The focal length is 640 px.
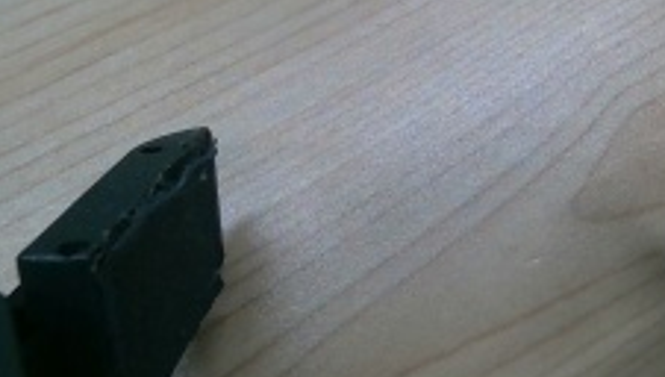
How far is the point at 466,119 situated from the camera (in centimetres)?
11.4

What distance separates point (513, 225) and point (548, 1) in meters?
0.049

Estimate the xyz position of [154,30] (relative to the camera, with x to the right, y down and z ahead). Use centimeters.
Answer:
(-3.5, -3.1, 12.6)

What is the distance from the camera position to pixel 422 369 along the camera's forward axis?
0.320 ft

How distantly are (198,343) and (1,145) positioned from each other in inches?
2.06

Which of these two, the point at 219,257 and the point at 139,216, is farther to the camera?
the point at 219,257

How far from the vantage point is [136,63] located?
124 mm

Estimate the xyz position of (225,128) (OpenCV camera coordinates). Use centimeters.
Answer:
(-1.9, -1.1, 11.7)

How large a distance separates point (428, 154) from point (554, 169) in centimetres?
2.2

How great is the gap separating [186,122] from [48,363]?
0.192ft

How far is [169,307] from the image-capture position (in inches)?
3.01

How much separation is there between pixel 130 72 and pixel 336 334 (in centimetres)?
6.3

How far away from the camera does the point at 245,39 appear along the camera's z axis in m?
0.124

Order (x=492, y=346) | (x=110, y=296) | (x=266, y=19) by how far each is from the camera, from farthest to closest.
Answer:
(x=266, y=19) → (x=492, y=346) → (x=110, y=296)

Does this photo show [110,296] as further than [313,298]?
No

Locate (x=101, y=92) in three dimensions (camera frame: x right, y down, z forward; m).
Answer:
(-0.043, -0.018, 0.121)

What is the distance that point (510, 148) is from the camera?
11.1 centimetres

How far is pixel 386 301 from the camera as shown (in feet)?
0.335

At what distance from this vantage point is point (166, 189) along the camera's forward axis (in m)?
0.076

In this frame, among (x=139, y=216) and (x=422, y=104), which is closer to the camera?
(x=139, y=216)

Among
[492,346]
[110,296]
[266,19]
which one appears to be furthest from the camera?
[266,19]

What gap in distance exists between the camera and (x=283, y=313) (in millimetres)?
103

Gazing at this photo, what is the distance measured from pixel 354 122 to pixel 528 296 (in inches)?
1.67
